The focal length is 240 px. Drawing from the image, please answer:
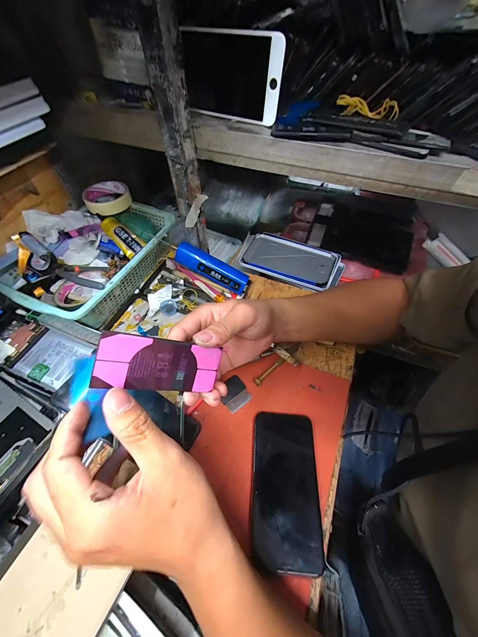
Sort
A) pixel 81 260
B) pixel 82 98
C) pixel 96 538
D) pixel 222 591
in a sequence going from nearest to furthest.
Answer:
pixel 96 538 → pixel 222 591 → pixel 82 98 → pixel 81 260

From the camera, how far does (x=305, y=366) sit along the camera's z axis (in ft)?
1.187

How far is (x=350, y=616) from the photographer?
0.269 metres

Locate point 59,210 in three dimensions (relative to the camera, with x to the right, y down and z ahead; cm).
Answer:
(-32.8, -19.7, 44.1)

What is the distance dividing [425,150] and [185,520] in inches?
15.17

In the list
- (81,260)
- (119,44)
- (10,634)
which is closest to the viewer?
(10,634)

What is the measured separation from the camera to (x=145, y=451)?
0.531 ft

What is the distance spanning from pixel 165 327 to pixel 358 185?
33.7 cm

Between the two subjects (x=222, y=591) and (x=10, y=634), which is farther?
(x=10, y=634)

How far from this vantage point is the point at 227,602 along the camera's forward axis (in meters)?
0.158

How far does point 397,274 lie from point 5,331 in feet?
2.183

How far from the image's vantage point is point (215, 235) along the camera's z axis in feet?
2.260

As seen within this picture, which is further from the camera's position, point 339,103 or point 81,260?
point 81,260

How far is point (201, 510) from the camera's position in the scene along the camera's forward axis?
16.5 centimetres

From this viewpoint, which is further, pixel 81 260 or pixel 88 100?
pixel 81 260

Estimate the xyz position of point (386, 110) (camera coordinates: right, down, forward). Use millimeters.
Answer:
(167, -236, 274)

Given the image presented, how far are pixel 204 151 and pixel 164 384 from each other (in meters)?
0.306

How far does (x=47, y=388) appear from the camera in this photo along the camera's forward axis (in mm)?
290

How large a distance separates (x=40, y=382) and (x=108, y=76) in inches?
16.20

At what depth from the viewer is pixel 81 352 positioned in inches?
12.37

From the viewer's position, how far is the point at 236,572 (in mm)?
161

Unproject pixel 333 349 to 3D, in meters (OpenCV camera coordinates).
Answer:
(0.149, 0.048, 0.381)

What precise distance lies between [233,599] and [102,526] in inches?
3.91
